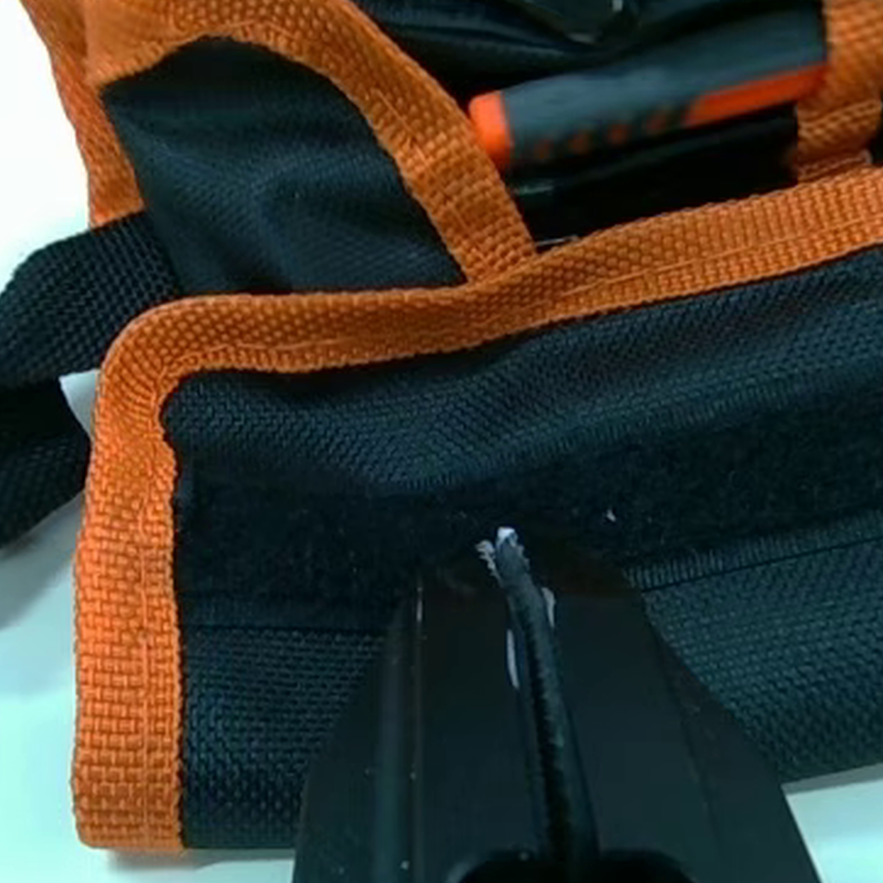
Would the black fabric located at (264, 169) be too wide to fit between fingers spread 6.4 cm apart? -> Nope
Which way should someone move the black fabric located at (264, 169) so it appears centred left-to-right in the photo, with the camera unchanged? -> Right
